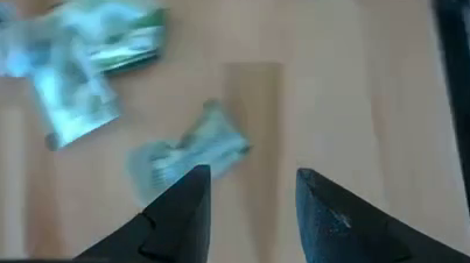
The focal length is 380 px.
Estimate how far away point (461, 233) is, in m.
0.207
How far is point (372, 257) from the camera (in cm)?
6.4
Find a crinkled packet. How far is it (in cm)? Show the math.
Position in the image: (212, 143)
Opposite edges: (135, 190), (233, 125)
Apparent size = sqrt((233 - 135)**2 + (190 - 125)**2) = 118 px
Physical size ~ 5.7 cm
Depth = focal length * physical size / apparent size = 380 * 5.7 / 118 = 18.4 cm
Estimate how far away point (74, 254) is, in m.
0.166
